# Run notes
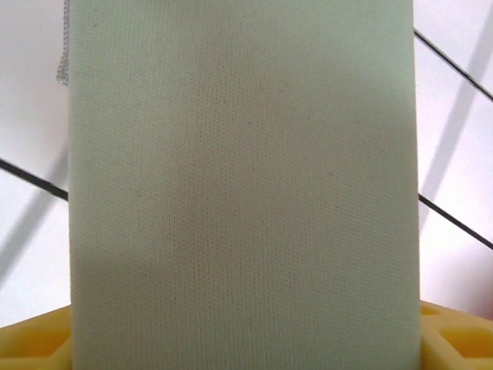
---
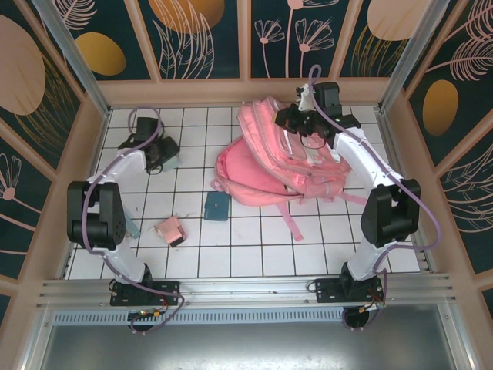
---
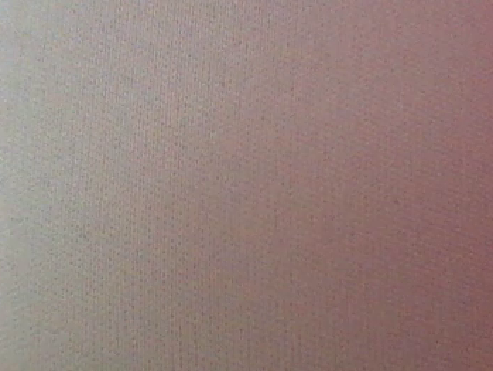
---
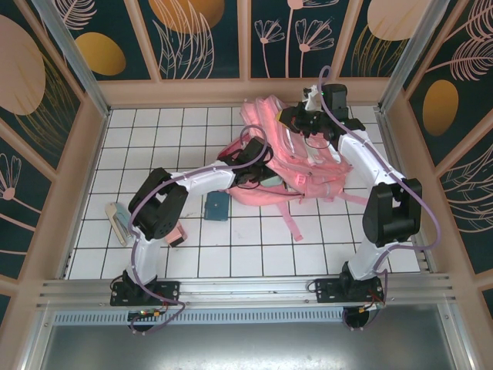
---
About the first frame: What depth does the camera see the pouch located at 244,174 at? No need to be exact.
Looks like 65 mm.
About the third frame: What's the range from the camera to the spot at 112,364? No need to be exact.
Maybe 63 mm.
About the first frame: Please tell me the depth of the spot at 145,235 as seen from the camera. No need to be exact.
Approximately 64 mm.
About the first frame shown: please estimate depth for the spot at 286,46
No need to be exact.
About 66 mm from the camera.
